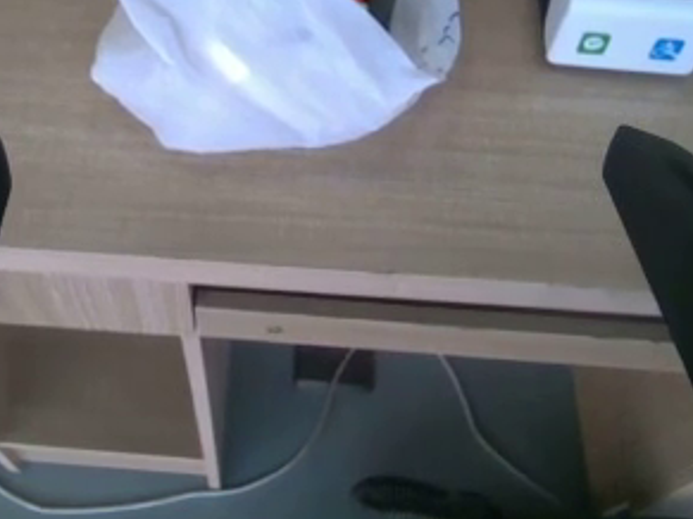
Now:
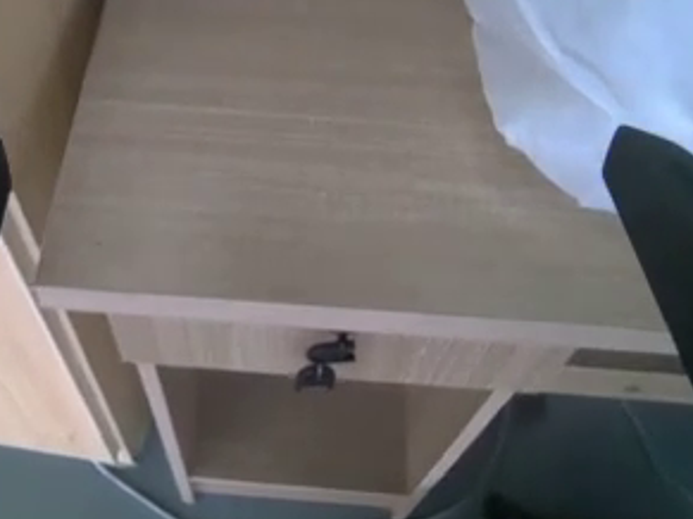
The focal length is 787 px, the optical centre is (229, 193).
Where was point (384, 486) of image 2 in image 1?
[183, 450]
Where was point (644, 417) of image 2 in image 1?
[470, 387]
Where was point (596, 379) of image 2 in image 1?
[240, 320]
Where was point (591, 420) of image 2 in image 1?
[418, 389]
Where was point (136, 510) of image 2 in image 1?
out of view
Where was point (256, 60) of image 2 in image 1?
out of view
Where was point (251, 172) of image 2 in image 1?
out of view
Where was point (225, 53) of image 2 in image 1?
out of view
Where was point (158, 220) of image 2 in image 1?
out of view
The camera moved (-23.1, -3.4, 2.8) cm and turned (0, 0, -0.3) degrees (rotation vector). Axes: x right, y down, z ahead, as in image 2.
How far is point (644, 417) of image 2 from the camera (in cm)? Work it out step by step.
Match in image 1: (470, 387)
Lens distortion: small
Corrected for the turn = (470, 387) rotated by (0, 0, 0.3) degrees = (469, 388)
Shift in x = 469 - 644 = -175 px
Pixels from centre = 469 - 229 = 240 px
Depth = (focal length * move right - pixels from centre * move ahead) / shift = (787 * (-23.1) - 240 * 2.8) / (-175) = (-18179.7 - 672) / (-175) = -18851.7 / (-175) = 107.7 cm
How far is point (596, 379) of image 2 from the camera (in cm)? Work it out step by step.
Match in image 1: (240, 320)
Lens distortion: small
Corrected for the turn = (240, 320) rotated by (0, 0, 0.3) degrees = (239, 320)
Shift in x = 239 - 596 = -357 px
Pixels from centre = 239 - 229 = 10 px
Depth = (focal length * move right - pixels from centre * move ahead) / shift = (787 * (-23.1) - 10 * 2.8) / (-357) = (-18179.7 - 28) / (-357) = -18207.7 / (-357) = 51.0 cm
